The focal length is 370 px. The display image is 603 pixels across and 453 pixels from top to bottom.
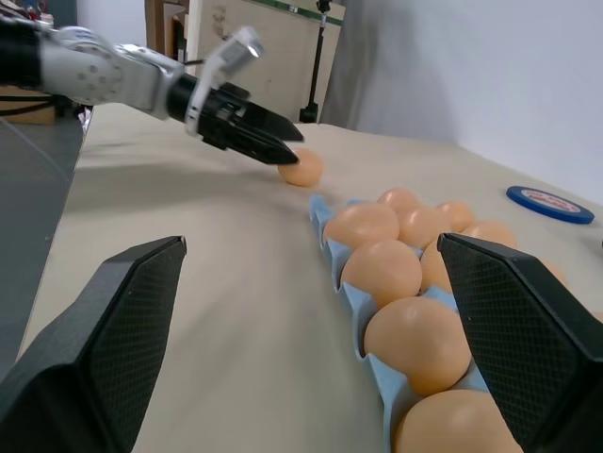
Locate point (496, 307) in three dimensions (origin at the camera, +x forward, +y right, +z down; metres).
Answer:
(0.077, 0.042, 0.017)

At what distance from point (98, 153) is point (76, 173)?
60 millimetres

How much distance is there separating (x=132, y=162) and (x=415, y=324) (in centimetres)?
33.0

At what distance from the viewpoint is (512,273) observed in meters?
0.073

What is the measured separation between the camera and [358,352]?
17.3 cm

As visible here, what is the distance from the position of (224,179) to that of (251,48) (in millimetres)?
128

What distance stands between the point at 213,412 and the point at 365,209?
154 mm

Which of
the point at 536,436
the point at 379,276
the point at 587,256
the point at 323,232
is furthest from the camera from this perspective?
the point at 587,256

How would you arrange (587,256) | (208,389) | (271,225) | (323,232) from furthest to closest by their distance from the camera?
(587,256), (271,225), (323,232), (208,389)

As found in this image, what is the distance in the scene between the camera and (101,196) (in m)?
0.302

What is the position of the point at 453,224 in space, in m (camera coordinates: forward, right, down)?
(0.292, 0.124, 0.000)

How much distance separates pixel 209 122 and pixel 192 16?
957 mm

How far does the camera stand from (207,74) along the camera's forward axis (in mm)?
335

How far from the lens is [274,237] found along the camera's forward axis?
0.292 m

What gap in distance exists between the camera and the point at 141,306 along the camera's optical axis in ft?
0.241

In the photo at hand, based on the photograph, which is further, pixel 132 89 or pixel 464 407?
pixel 132 89

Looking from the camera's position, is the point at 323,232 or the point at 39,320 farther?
the point at 323,232

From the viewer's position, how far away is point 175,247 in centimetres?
9.9

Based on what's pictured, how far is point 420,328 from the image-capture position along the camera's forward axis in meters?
0.157

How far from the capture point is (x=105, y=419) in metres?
0.060

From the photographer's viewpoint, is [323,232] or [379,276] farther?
[323,232]

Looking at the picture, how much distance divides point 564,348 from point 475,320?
0.027 meters

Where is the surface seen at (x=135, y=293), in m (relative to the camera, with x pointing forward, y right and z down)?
(0.071, -0.031, 0.013)
